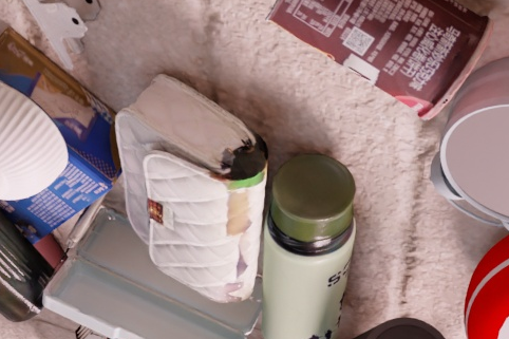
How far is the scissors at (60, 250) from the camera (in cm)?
91.2
